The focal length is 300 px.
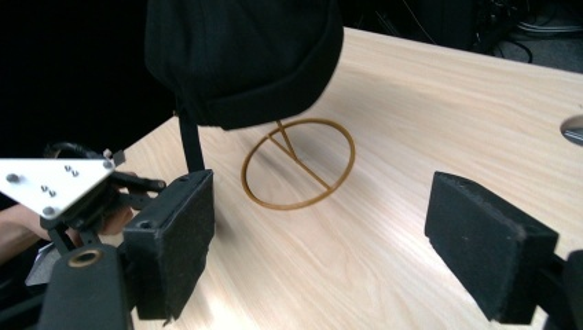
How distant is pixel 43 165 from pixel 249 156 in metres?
0.248

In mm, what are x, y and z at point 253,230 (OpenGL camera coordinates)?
(-44, -78, -356)

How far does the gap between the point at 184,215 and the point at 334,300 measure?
23.8cm

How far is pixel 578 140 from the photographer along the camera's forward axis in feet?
1.004

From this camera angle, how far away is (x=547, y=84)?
14.02 inches

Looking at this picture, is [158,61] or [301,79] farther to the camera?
[158,61]

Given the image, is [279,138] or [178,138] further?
[178,138]

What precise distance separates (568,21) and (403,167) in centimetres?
169.7

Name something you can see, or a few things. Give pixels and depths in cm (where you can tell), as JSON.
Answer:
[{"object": "cap", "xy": [241, 55], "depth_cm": 21.0}, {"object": "ring", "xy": [299, 165]}]

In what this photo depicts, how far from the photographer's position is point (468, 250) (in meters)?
0.080

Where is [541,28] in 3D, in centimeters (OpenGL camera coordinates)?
(117.9, 64.4, -140.0)

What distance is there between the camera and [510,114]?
0.345 metres

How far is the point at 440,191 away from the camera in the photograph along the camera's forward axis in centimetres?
9.2

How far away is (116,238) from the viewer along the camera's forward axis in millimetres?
395

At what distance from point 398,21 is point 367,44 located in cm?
109.3

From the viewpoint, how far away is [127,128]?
1.131m

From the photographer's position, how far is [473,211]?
7.8 centimetres

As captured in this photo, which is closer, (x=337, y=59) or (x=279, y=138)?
(x=337, y=59)
